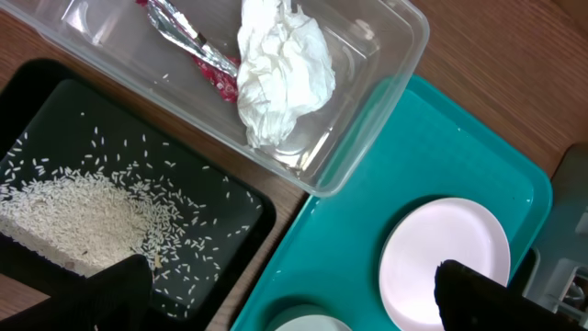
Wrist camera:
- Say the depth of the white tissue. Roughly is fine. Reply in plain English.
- Close to 295 mm.
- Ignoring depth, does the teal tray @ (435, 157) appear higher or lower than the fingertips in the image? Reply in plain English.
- In the image, the teal tray @ (435, 157) appears higher than the fingertips.
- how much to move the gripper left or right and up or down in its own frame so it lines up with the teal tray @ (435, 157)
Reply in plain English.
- Go 182 mm right and 87 mm down.
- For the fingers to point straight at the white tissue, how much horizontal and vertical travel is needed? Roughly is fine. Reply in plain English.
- Move 8 mm left and 25 mm up.
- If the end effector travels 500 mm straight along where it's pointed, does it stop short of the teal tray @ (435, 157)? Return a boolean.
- False
